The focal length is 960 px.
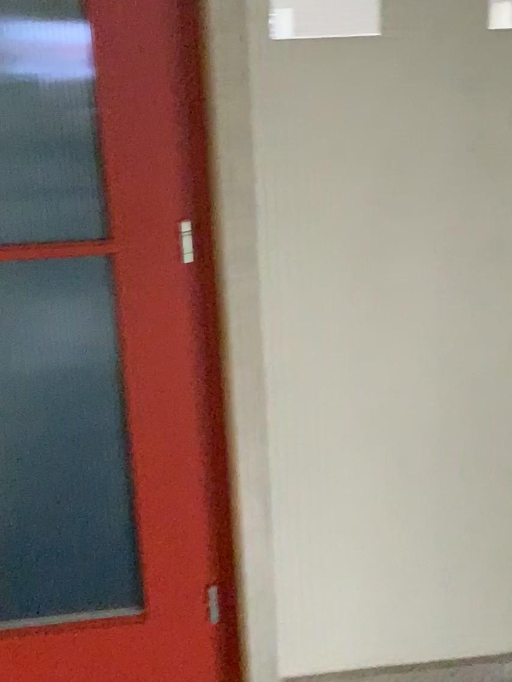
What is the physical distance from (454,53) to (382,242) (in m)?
0.40

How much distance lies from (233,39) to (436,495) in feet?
3.55

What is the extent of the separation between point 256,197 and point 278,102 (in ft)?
0.63

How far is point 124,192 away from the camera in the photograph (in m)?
1.97

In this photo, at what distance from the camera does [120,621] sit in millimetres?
2235

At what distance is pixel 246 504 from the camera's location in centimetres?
210

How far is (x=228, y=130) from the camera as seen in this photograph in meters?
1.88

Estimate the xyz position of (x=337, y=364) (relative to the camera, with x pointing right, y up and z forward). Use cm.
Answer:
(17, -5, 206)

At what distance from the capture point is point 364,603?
222 cm

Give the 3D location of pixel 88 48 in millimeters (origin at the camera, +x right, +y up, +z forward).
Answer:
(-329, 577, 1892)

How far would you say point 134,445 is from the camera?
2.11m

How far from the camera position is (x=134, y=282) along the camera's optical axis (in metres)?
2.02

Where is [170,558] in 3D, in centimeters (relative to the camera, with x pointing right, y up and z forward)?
(-20, -50, 220)

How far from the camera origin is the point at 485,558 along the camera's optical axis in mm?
2223

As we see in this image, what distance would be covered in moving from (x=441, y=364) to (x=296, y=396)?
1.06ft

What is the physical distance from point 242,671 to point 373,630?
12.6 inches

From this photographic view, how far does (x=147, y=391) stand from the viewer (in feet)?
6.84

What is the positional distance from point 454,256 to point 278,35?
1.91 feet
